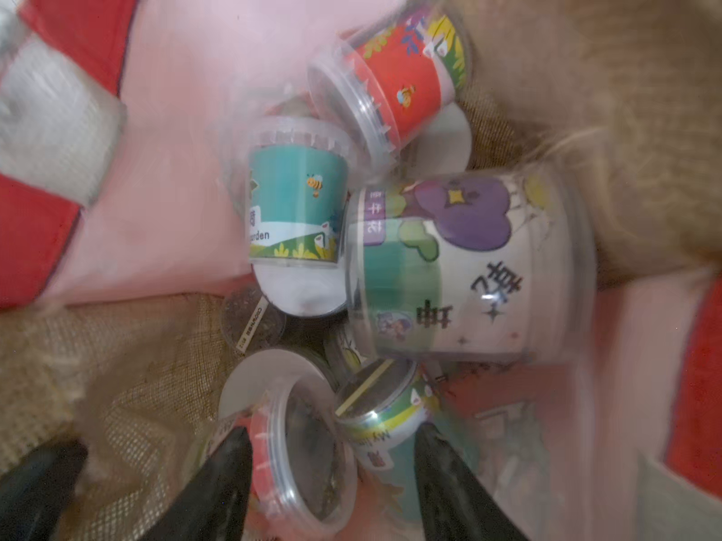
**For the log: distance between the spot at pixel column 465, row 157 and the spot at pixel column 367, row 292 in inches? Round it.**
~4 inches

**Quick one: depth of the spot at pixel column 489, row 201 in inches? Round it.**
~5 inches

**What's the distance from my viewpoint to the spot at pixel column 465, row 157 in inches? Round it.**
~7 inches

**the depth at the spot at pixel column 418, row 197 in inches? Round it.**
~5 inches

**Quick one: depth of the spot at pixel column 367, row 292 in inches? Round it.**
~5 inches

